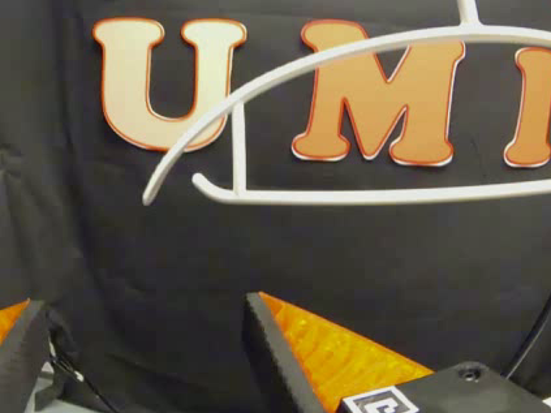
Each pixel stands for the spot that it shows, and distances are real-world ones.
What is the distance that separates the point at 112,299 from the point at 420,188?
2.427 feet

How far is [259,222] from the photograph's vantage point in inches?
33.23

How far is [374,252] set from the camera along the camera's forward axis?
871mm

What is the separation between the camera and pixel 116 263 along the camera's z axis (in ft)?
2.959

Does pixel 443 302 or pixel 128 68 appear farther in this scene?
pixel 443 302

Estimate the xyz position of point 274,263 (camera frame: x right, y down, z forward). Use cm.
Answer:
(0.2, 13.7, 87.6)

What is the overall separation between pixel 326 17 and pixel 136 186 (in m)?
0.551

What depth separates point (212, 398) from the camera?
3.341 feet

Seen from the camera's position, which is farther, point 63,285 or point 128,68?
point 63,285

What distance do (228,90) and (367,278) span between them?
0.535 m

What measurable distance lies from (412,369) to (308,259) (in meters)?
0.764

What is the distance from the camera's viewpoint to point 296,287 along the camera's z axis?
35.18 inches

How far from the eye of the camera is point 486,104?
0.762 meters

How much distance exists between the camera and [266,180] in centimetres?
79.9

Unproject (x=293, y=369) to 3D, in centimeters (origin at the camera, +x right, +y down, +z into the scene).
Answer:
(0.9, 5.3, 11.3)

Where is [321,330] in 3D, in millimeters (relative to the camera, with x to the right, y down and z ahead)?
(18, 48, 138)

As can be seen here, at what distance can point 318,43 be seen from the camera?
0.720 m

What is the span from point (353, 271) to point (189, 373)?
49.9cm

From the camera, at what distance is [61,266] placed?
0.921 m

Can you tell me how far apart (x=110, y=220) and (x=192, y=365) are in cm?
47.3
